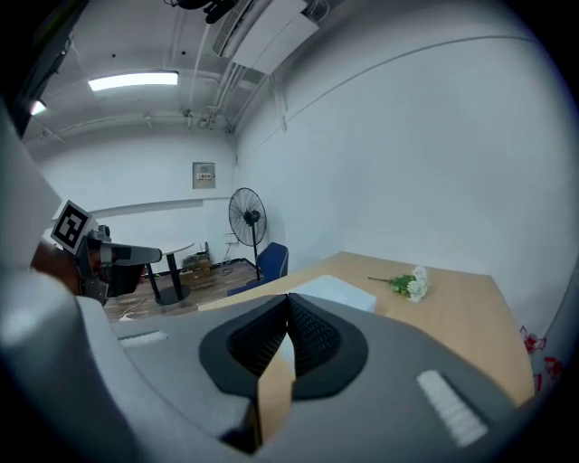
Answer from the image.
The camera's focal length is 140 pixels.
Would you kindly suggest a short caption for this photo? White flowers on a wooden table
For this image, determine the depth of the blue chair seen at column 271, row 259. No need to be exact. Approx. 1141 millimeters.
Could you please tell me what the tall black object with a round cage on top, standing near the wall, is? It is a pedestal fan.
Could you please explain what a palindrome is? A palindrome is a word or phrase that reads the same forwards and backwards, such as "level".
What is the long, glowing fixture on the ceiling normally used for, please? It is normally used to light up the room.
